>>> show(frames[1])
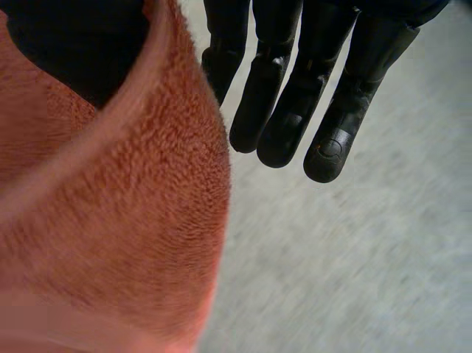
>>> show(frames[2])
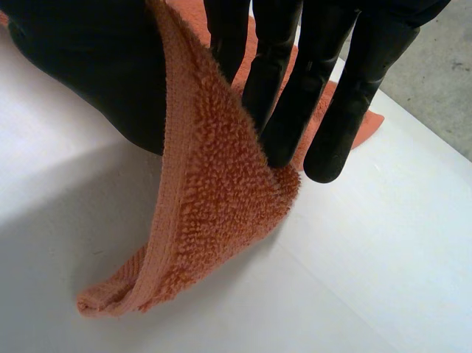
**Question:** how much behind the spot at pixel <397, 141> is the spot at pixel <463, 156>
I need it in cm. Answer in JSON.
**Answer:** {"result_cm": 14.3}

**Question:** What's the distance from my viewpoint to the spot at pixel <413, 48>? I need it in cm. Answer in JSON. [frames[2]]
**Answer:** {"result_cm": 52.6}

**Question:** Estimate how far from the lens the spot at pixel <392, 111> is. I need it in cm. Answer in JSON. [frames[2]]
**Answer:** {"result_cm": 50.0}

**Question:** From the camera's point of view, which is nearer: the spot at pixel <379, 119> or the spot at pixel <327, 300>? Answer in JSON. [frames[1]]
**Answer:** {"result": "spot at pixel <327, 300>"}

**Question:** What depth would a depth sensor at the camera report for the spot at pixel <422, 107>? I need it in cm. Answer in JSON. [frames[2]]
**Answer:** {"result_cm": 55.7}

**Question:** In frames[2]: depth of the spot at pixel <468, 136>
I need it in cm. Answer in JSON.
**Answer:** {"result_cm": 54.1}

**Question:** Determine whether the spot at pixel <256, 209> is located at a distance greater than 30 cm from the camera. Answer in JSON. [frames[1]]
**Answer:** {"result": true}

